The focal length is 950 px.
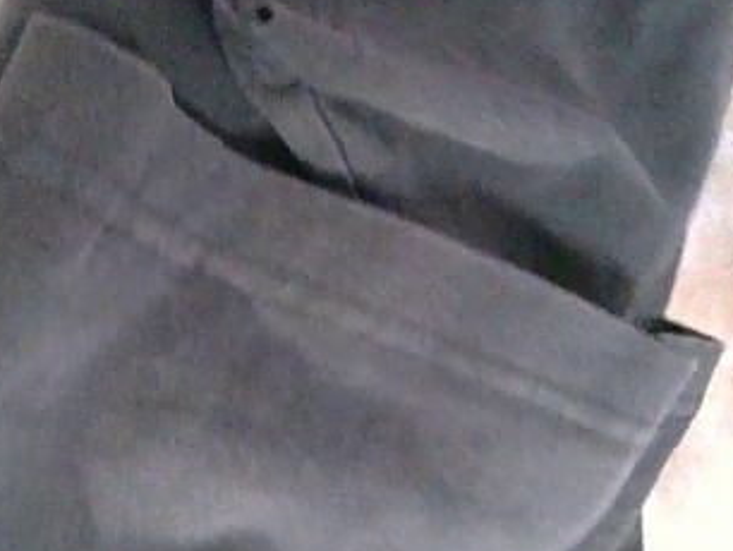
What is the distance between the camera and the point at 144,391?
0.542ft

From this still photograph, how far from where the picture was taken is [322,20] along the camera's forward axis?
0.19 metres

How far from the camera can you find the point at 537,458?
0.702 ft

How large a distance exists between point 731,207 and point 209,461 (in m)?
0.24

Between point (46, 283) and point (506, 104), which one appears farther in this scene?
point (506, 104)

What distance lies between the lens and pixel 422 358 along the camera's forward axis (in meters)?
0.19

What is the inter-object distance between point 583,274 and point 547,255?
0.46 inches

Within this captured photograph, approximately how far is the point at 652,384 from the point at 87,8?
5.99 inches

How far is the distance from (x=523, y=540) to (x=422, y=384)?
0.05 meters

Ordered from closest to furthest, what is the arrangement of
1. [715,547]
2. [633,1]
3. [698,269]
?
[633,1] → [698,269] → [715,547]

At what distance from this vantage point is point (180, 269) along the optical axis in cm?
16.7

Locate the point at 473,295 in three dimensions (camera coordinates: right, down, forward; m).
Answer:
(0.021, 0.004, 0.196)

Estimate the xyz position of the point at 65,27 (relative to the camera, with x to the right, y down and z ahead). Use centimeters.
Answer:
(-4.9, -4.0, 14.9)

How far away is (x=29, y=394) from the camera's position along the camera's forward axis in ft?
0.49

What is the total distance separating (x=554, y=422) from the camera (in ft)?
0.70

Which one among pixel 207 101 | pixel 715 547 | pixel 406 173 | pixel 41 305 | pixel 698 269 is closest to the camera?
pixel 41 305

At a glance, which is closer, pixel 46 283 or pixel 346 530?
pixel 46 283

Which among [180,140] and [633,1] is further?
[633,1]

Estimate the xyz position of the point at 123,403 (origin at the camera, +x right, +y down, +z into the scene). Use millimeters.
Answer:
(-43, 23, 163)

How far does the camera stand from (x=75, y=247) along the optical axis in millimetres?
151

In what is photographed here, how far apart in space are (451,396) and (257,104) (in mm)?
71

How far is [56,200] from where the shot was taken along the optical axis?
148mm

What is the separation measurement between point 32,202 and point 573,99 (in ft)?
0.44
